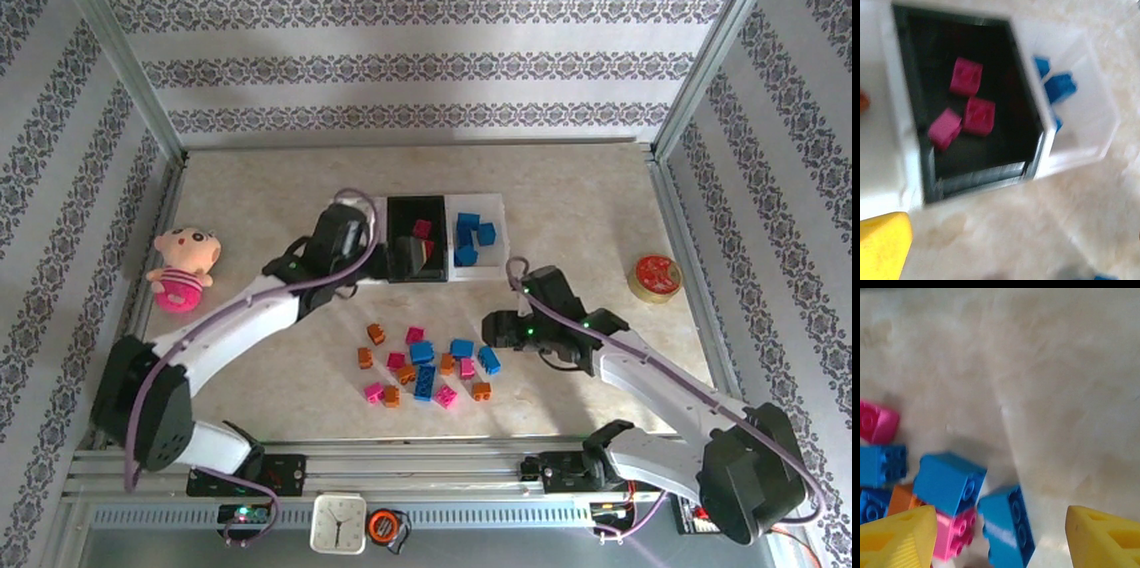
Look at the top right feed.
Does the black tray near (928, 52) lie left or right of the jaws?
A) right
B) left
B)
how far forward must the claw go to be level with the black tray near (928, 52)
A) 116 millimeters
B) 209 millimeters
B)
